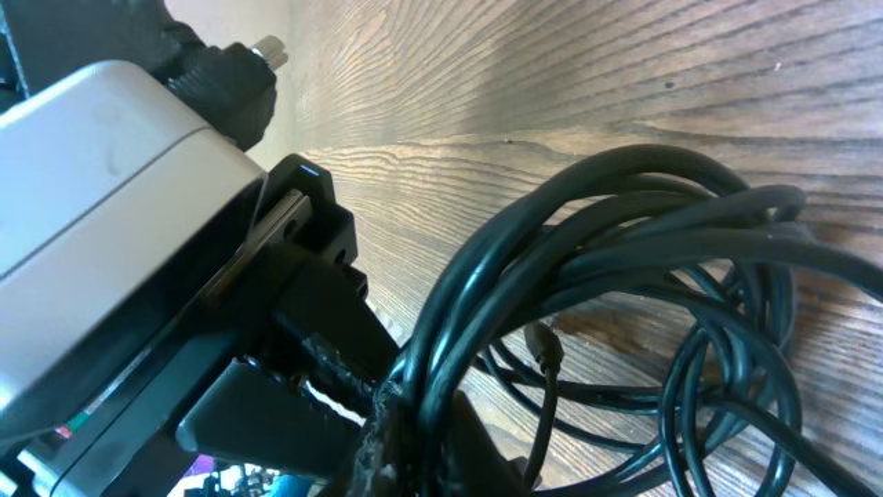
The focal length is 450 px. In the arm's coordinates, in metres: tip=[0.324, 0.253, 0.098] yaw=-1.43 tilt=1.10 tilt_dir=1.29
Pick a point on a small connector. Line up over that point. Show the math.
Small connector: at (541, 338)
Where the gripper would land: (684, 355)
Error right in the picture ≈ -0.063 m
Error up in the picture ≈ -0.009 m (as if seen from straight overhead; perspective puts the point's pixel above the landing spot)
Picture right, in the arm's axes = (cos(yaw), sin(yaw)) = (cos(-1.43), sin(-1.43)) = (0.140, -0.990)
Picture up, in the arm's axes = (-sin(yaw), cos(yaw)) = (0.990, 0.140)
Move = error right * picture right + error up * picture up = -0.063 * (0.140, -0.990) + (-0.009) * (0.990, 0.140) = (-0.018, 0.061) m
New position = tip + move = (0.324, 0.253) + (-0.018, 0.061) = (0.306, 0.314) m
Length of the move = sqrt((-0.018)^2 + 0.061^2) = 0.064 m
Lined up before the move (within 0.02 m)? 0.064 >= 0.02, so no
